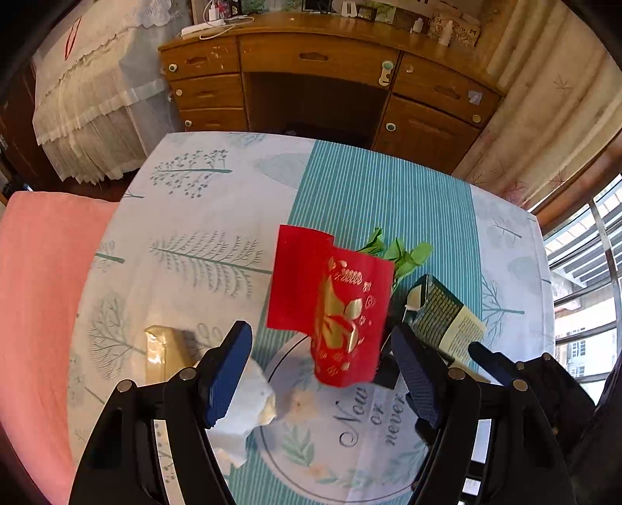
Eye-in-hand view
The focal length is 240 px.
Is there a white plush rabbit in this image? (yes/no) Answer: no
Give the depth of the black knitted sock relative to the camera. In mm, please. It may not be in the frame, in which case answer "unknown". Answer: unknown
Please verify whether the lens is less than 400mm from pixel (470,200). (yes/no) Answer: yes
